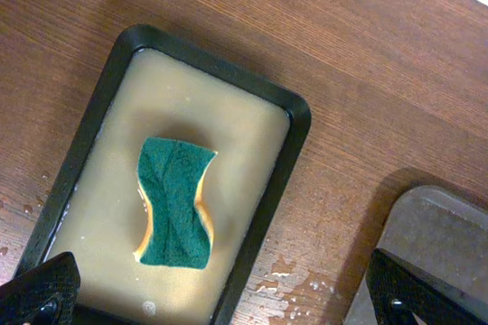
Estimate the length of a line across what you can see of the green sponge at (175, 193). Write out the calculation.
Physical size ~ 11.6 cm
Endpoints: (171, 267), (178, 140)
Size in pixels = sqrt((178 - 171)**2 + (267 - 140)**2) = 127 px
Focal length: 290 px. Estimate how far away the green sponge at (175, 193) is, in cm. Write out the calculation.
Depth = focal length * physical size / size in pixels = 290 * 11.6 / 127 = 26.5 cm
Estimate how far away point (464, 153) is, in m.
0.345
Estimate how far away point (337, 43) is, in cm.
32.5
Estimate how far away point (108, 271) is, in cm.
28.6
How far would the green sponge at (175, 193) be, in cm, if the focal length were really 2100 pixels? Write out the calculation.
Depth = focal length * physical size / size in pixels = 2100 * 11.6 / 127 = 191.8 cm
